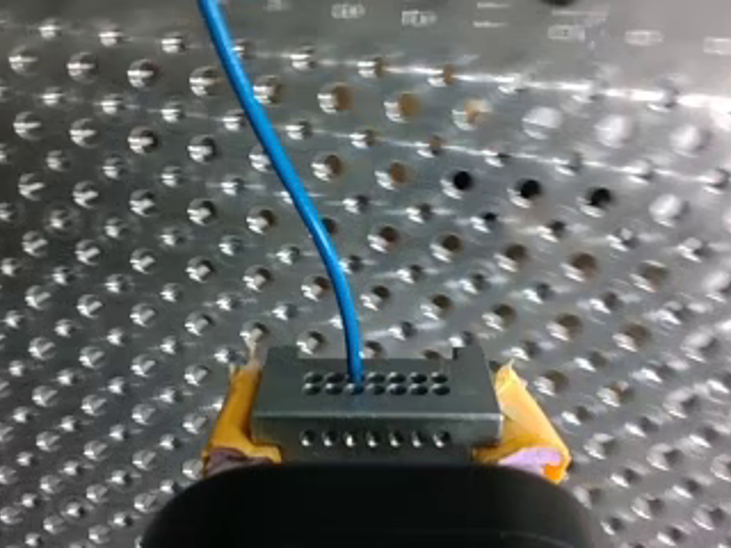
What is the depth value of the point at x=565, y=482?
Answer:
about 23.3 centimetres
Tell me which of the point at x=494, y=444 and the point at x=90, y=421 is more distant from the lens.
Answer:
the point at x=90, y=421
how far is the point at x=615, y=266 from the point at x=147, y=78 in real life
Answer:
about 15.3 centimetres
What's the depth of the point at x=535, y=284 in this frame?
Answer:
about 21.2 centimetres
